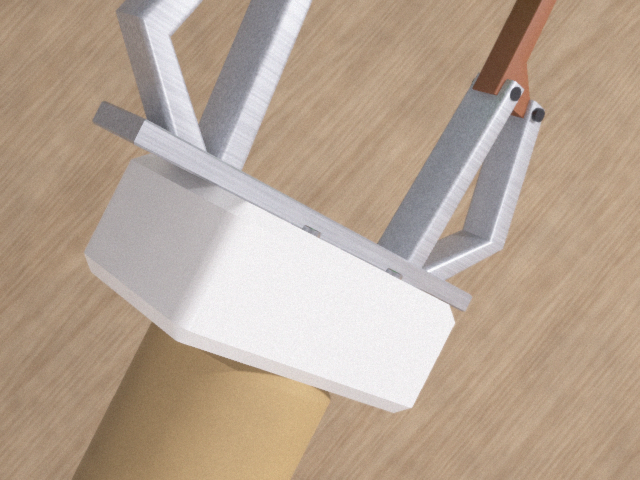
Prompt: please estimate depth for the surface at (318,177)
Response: approximately 1.173 m

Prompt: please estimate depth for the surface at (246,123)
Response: approximately 0.207 m

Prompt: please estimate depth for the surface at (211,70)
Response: approximately 1.186 m

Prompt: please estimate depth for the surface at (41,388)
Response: approximately 1.148 m

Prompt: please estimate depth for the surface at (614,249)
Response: approximately 1.165 m

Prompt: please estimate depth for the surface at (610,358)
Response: approximately 1.152 m

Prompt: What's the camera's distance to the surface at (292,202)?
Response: approximately 0.219 m

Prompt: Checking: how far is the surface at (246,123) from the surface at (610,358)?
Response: approximately 1.045 m

